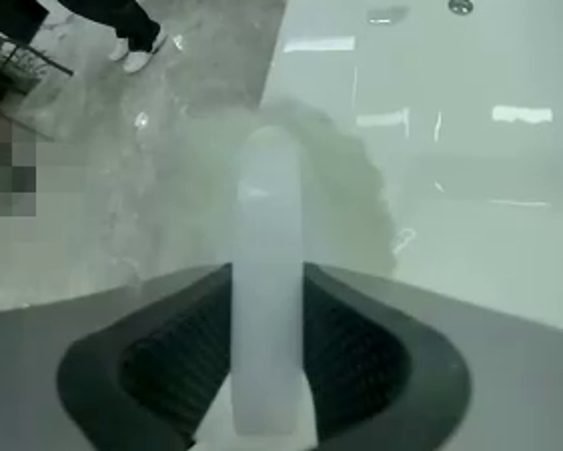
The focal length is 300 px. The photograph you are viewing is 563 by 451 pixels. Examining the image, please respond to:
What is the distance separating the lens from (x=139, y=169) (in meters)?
0.95

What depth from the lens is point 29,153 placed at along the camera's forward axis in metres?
1.18

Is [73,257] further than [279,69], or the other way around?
[73,257]

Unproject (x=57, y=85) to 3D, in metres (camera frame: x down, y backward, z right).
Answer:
(-0.636, -1.204, -1.166)

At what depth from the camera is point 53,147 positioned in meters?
1.13

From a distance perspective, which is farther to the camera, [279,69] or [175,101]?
[175,101]

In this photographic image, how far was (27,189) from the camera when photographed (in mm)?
1147

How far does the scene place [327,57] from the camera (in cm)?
19.3

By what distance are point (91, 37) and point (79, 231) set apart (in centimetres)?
103.3

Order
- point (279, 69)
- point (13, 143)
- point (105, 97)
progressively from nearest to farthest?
point (279, 69) → point (105, 97) → point (13, 143)

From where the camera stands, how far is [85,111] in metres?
1.09

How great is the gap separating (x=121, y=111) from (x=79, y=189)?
1.132 ft

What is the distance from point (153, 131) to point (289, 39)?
0.89m

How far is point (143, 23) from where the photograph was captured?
2.987 feet

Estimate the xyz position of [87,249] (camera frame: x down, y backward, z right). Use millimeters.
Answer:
(120, -980, -667)

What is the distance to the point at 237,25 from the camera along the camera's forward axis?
35.96 inches

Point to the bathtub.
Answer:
[561, 87]

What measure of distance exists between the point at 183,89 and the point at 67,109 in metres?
0.68
